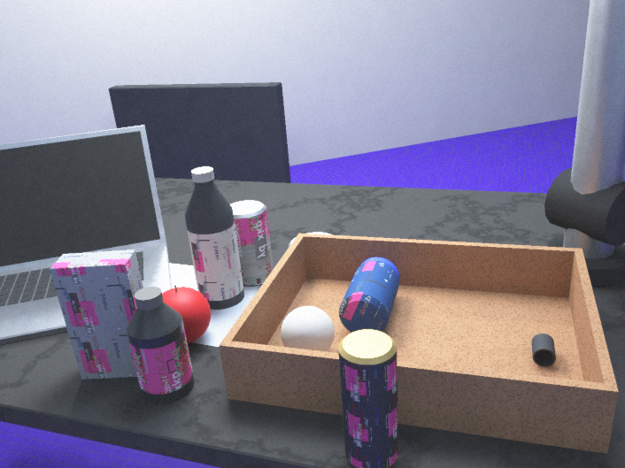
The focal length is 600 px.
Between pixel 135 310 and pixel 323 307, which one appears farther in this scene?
pixel 323 307

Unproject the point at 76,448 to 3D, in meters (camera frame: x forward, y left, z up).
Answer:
(1.485, 0.591, -0.537)

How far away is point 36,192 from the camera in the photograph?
3.315 ft

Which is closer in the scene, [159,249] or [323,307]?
[323,307]

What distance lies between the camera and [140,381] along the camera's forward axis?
69.1cm

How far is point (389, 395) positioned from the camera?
0.544 meters

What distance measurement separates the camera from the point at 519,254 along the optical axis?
0.826m

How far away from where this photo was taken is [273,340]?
0.789 metres

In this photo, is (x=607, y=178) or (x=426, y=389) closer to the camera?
(x=426, y=389)

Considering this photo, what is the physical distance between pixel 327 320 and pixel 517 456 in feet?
0.840

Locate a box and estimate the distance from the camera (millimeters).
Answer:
(99, 309), 701 millimeters

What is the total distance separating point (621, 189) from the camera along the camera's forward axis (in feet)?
2.637

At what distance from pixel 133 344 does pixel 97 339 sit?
8.0 cm

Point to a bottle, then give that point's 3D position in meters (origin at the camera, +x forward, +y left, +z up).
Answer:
(213, 242), at (0.831, 0.138, -0.012)

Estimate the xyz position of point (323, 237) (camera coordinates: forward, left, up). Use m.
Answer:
(0.900, -0.017, -0.005)

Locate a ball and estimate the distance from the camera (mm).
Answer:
(307, 329), 708 mm

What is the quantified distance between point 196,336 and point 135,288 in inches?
4.67

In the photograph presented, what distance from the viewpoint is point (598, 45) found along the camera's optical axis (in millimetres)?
754

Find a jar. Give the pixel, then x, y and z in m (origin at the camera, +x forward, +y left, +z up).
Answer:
(370, 295), at (0.753, -0.073, -0.078)

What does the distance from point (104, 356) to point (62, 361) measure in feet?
0.311

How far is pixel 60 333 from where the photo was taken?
0.845m
